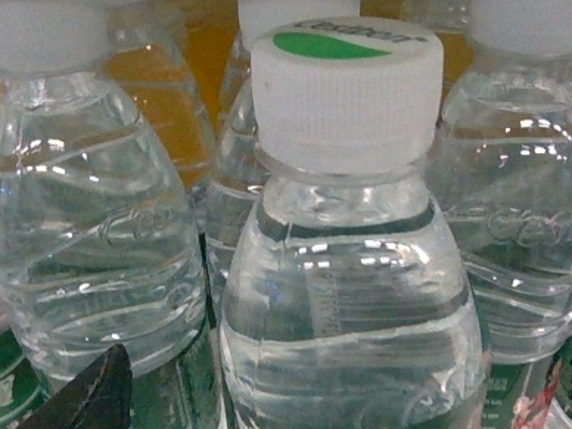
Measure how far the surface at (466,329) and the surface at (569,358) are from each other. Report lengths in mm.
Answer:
114 millimetres
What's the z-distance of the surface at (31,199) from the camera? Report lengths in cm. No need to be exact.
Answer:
16 centimetres
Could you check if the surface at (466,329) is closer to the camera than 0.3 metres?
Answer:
Yes
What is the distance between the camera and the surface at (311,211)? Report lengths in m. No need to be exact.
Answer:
0.11 metres
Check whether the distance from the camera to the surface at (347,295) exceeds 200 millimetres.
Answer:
No
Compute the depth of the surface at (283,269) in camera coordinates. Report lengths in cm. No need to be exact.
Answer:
12 centimetres
